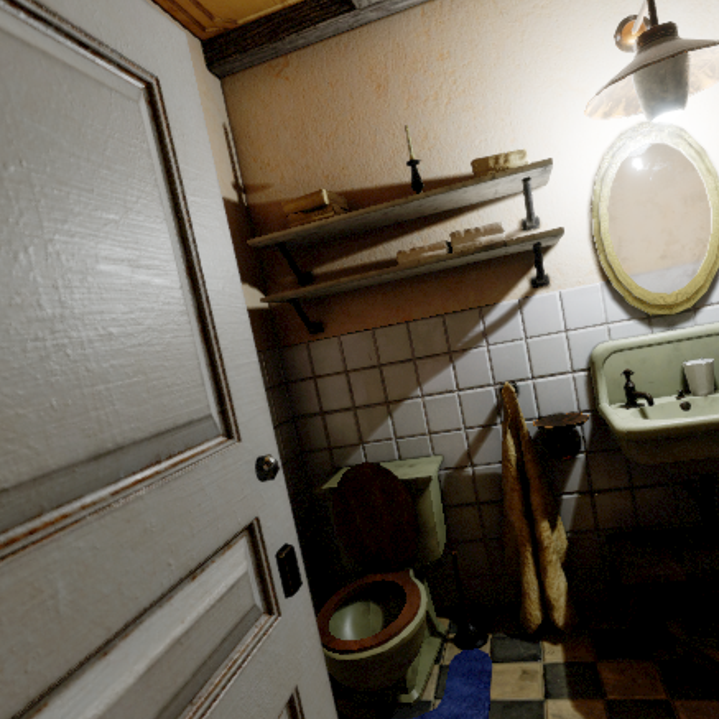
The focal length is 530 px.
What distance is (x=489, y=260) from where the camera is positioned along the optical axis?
93.6 inches

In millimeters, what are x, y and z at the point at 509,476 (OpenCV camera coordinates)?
(671, 526, 2301)

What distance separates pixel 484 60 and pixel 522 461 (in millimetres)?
1753

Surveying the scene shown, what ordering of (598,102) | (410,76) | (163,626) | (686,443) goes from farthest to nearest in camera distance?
(410,76) → (598,102) → (686,443) → (163,626)

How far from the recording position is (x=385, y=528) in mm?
2286

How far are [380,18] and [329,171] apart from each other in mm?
681

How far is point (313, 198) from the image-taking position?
7.46ft

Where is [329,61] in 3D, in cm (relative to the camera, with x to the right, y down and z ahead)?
(-13, -136, 250)

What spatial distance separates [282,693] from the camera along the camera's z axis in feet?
3.28

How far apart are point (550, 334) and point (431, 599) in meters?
1.45

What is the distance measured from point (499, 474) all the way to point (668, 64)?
5.65ft

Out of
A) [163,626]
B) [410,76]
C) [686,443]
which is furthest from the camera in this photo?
[410,76]

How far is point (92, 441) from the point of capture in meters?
0.70

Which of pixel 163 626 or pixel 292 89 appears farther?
pixel 292 89

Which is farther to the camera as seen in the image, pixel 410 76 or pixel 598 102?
pixel 410 76

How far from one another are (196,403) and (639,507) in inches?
84.4

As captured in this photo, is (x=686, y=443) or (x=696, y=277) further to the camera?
(x=696, y=277)

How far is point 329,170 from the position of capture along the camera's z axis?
2.55 m

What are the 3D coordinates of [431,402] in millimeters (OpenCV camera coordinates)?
(353, 212, 2515)

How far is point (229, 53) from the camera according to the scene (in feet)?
8.27

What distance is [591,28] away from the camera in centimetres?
218

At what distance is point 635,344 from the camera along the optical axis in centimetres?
220

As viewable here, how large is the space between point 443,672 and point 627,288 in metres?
1.79
